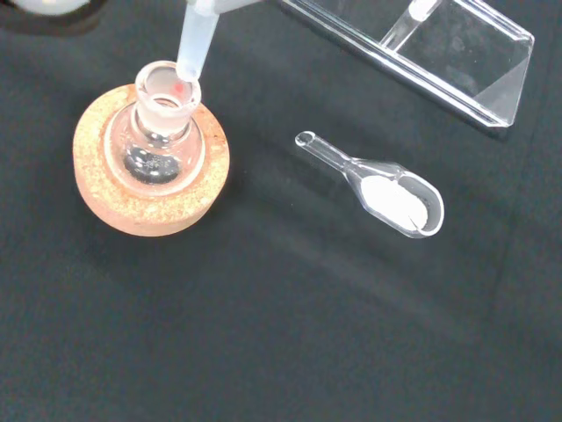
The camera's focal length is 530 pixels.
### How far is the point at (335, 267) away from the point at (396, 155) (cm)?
Close to 9.5 cm.

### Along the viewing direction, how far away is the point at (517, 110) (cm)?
41.8 cm.

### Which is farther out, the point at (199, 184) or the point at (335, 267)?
The point at (335, 267) lies farther out.

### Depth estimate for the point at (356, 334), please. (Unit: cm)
It's roughly 32.0 cm from the lens.

